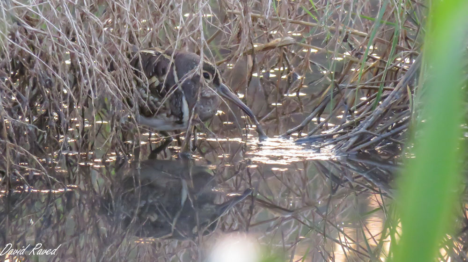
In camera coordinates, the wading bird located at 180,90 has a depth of 26.1 in.
